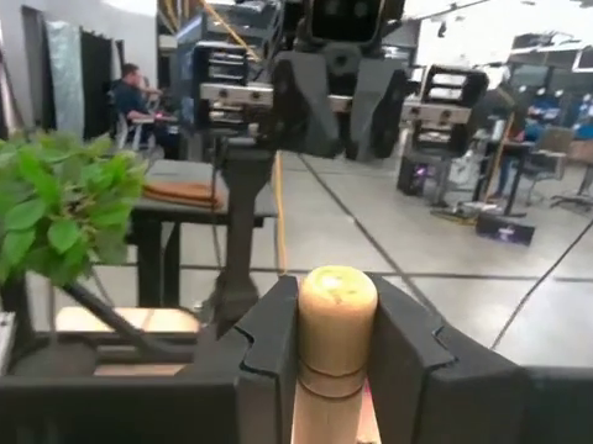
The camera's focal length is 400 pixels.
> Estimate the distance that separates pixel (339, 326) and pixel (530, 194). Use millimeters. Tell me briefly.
The vector from pixel (339, 326) to pixel (530, 194) has a length of 6280 mm.
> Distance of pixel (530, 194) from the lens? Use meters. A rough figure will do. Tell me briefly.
Pixel (530, 194) sits 5.48 m from the camera.
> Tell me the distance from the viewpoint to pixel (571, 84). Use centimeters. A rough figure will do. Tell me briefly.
The depth of pixel (571, 84) is 528 cm.
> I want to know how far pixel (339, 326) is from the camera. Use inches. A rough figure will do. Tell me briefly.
Seen from the camera, pixel (339, 326) lies at a depth of 3 in.
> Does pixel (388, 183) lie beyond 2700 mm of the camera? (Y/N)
Y
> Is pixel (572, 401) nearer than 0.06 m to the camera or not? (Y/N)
Y
